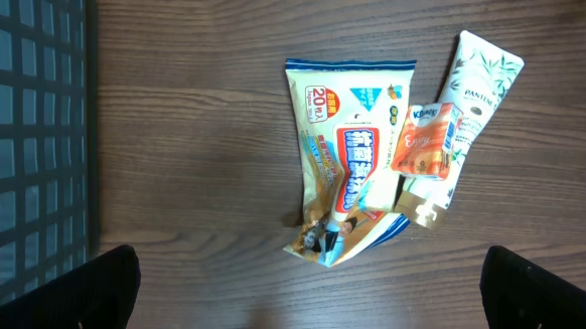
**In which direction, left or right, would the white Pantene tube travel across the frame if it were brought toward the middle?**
left

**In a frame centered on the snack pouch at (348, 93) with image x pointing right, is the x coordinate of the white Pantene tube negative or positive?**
positive

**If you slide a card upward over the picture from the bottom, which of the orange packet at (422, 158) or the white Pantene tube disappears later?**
the white Pantene tube

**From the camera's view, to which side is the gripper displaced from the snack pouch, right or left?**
left

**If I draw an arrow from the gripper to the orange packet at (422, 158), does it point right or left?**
right

